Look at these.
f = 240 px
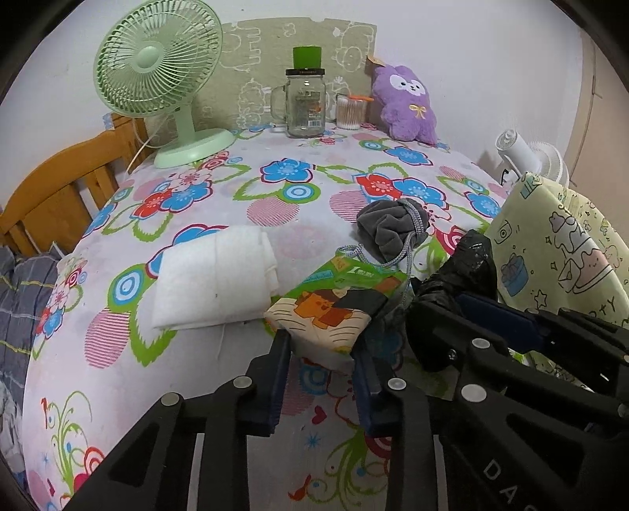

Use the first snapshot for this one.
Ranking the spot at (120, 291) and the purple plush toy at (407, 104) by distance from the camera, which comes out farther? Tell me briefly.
The purple plush toy at (407, 104) is more distant.
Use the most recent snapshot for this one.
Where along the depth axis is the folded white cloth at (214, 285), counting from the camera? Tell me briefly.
Somewhere near 5.8 inches.
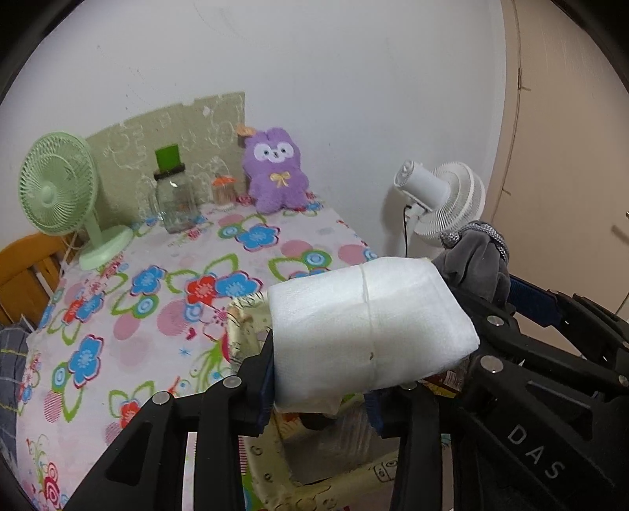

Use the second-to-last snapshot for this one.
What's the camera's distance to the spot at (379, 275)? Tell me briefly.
5.2 inches.
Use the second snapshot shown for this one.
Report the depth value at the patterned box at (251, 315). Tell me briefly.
About 7.3 inches.
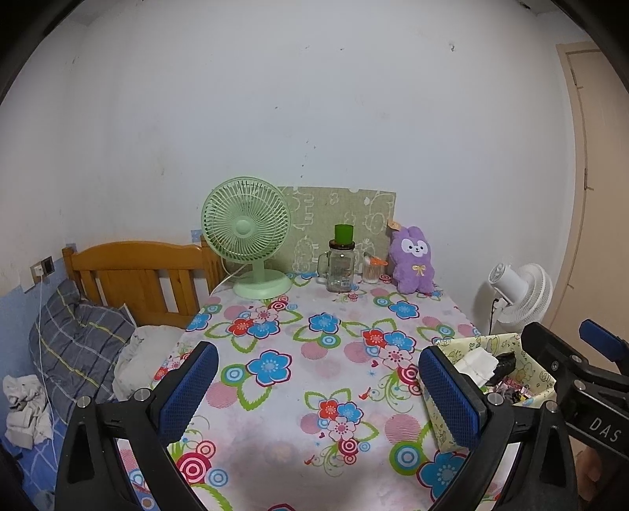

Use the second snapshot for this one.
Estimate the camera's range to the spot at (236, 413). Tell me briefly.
Maybe 2.6 inches.
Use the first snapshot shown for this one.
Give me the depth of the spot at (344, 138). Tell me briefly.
Roughly 16.0 inches from the viewpoint.
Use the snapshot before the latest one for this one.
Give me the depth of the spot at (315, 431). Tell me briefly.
6.3 inches or so.
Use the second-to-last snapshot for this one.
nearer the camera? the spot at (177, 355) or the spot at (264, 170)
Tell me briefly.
The spot at (177, 355).
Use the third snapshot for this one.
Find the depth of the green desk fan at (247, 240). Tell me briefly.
21.2 inches from the camera.
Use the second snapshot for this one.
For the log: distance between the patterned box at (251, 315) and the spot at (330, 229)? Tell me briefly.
They're about 12.3 inches apart.
